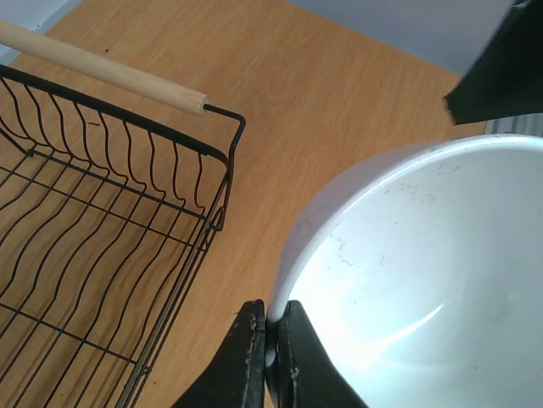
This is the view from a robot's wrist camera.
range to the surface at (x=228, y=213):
43.3 centimetres
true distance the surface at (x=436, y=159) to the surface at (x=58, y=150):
46.1 centimetres
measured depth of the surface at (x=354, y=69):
55.8 centimetres
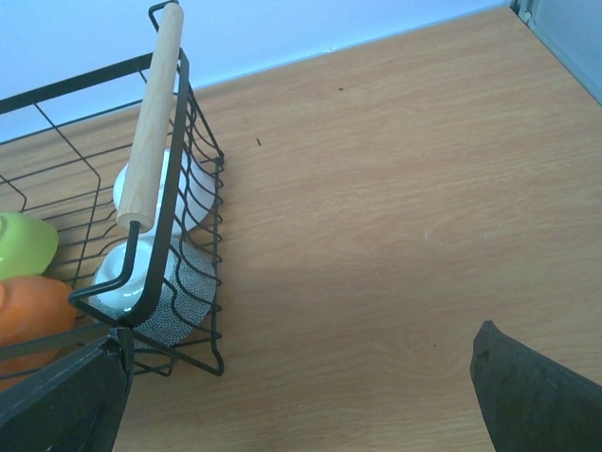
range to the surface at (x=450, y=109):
45.3 centimetres
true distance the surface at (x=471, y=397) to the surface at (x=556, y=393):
24.5 centimetres
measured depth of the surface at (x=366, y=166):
43.2 centimetres
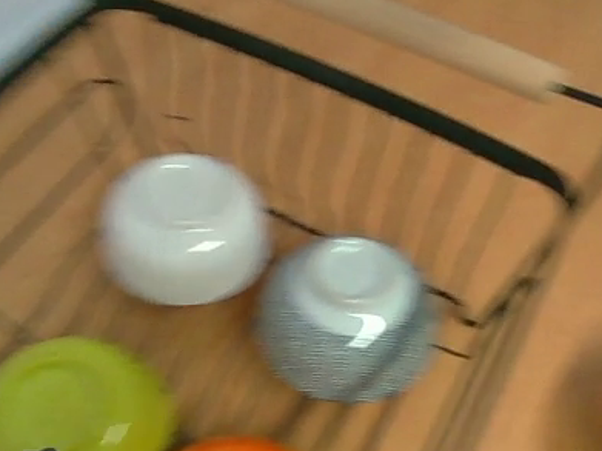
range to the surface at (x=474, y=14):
60.0 centimetres
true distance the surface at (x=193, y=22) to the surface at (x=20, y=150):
22.8 centimetres
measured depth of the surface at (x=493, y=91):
54.4 centimetres
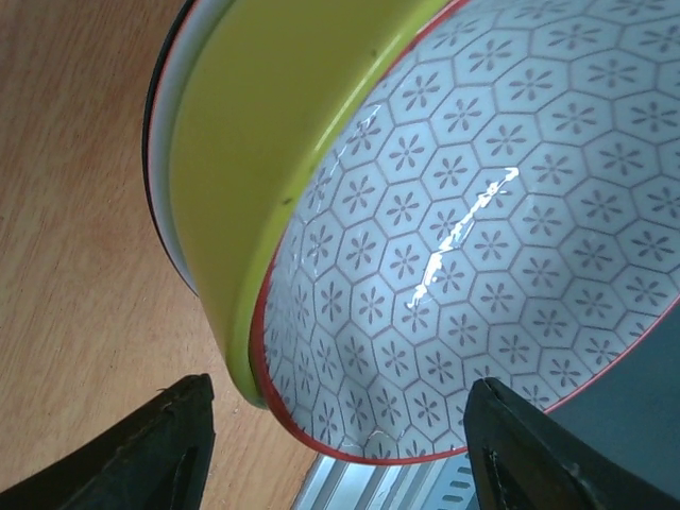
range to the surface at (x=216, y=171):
6.3 centimetres
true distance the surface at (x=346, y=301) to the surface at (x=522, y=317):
5.7 centimetres
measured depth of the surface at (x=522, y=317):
13.0 centimetres
